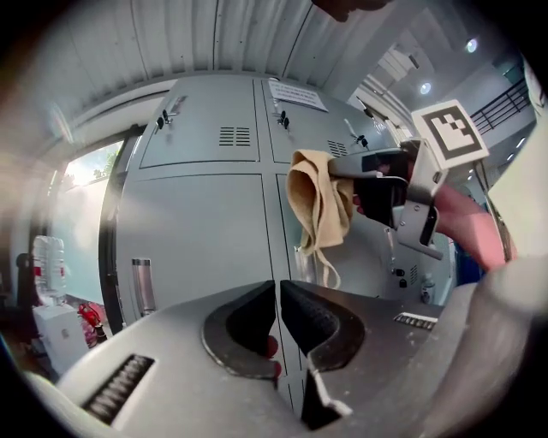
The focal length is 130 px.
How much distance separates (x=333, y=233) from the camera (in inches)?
6.28

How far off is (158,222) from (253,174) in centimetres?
18.9

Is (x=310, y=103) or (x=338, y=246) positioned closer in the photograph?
(x=338, y=246)

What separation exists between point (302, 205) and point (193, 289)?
0.681 ft

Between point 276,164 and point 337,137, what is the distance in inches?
10.25

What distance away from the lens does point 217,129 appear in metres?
0.24

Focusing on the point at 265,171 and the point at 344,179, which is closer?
the point at 344,179

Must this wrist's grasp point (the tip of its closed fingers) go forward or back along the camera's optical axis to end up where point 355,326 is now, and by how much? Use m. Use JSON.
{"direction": "back", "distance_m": 0.069}

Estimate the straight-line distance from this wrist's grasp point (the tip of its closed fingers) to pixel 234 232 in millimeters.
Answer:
125

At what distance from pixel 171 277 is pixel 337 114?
695 millimetres

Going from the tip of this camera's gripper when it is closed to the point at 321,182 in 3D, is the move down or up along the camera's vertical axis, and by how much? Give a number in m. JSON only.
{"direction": "up", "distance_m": 0.098}

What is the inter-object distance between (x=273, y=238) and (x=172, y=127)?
33.9 cm

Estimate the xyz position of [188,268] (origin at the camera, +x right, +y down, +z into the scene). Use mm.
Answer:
(-135, 77, 173)

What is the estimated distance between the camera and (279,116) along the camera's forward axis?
0.30m

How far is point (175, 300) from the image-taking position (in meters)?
0.15

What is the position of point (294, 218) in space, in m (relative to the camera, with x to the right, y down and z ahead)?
(0.037, 0.000, 0.238)

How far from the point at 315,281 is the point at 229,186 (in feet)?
0.77

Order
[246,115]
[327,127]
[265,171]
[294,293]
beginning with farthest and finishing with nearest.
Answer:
[327,127]
[246,115]
[265,171]
[294,293]

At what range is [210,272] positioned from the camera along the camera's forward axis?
180 mm

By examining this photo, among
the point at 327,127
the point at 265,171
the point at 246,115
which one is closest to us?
the point at 265,171

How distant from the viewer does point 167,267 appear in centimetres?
16.3

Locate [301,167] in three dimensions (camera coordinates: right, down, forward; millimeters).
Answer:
(32, -62, 148)

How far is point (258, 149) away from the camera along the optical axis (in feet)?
0.84

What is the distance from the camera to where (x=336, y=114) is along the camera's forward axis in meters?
0.39

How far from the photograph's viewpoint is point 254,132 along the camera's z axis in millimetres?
265

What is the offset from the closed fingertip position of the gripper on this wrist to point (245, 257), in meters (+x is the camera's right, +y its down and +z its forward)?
(-0.056, 0.010, 0.090)

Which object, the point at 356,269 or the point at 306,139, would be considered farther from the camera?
the point at 306,139
